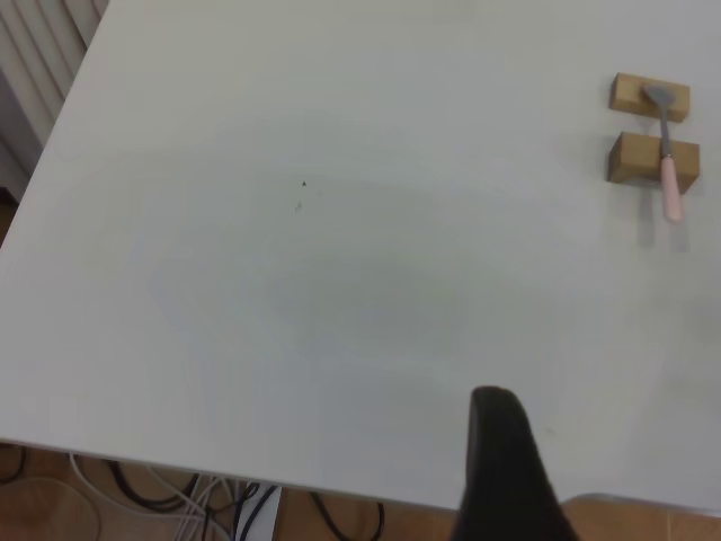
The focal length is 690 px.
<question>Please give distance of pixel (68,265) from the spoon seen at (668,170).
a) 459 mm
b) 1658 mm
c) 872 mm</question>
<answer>a)</answer>
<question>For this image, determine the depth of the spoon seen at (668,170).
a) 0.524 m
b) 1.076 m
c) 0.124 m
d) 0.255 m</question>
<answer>a)</answer>
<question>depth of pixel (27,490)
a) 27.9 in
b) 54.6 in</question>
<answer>b)</answer>
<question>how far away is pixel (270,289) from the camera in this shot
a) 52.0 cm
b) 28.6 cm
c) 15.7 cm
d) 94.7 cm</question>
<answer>a)</answer>
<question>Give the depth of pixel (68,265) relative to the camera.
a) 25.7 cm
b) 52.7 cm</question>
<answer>b)</answer>
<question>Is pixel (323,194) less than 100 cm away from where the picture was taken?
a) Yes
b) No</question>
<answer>a)</answer>
